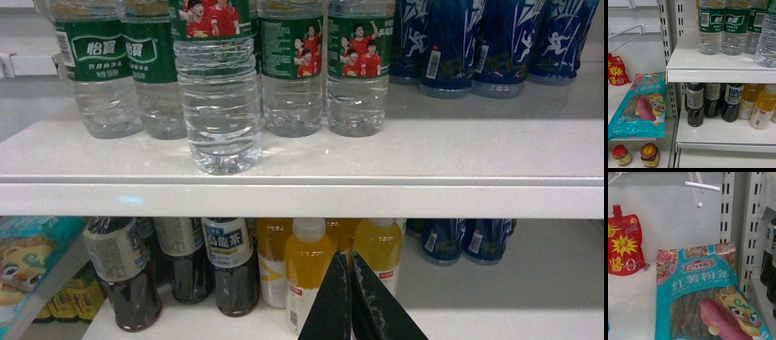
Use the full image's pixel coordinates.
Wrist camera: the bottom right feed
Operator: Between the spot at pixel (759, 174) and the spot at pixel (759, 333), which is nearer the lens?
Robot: spot at pixel (759, 333)
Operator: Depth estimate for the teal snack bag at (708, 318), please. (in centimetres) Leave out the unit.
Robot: 48.4
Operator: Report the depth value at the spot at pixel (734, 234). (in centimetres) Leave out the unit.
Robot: 74.4
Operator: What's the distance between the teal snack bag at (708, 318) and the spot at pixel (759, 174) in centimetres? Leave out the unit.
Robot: 36.1
